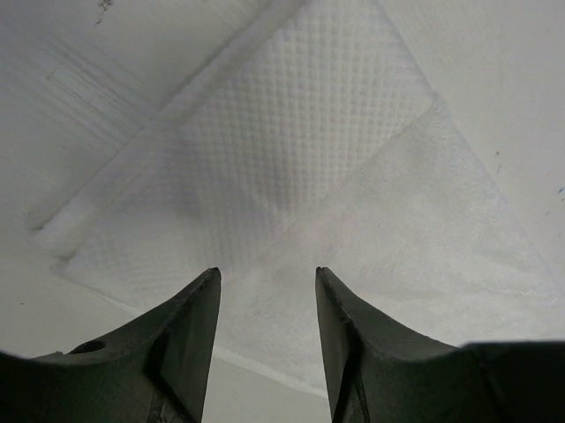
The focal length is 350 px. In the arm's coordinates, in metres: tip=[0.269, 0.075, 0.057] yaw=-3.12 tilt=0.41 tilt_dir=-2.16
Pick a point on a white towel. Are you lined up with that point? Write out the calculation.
White towel: pixel (309, 154)
Spot straight below the gripper: (251, 218)
Offset right in the picture ≈ 0.032 m
Offset up in the picture ≈ 0.034 m
Picture right, in the arm's axes = (cos(yaw), sin(yaw)) = (cos(-3.12), sin(-3.12)) = (-1.000, -0.022)
Picture up, in the arm's axes = (-sin(yaw), cos(yaw)) = (0.022, -1.000)
Move = offset right × picture right + offset up × picture up = 0.032 × (-1.000, -0.022) + 0.034 × (0.022, -1.000) = (-0.031, -0.035) m
Goal = tip + move = (0.269, 0.075) + (-0.031, -0.035) = (0.238, 0.040) m
Length of the move = √((-0.031)² + (-0.035)²) = 0.047 m
Lined up (within 0.02 m)? 0.047 ≥ 0.02, so no
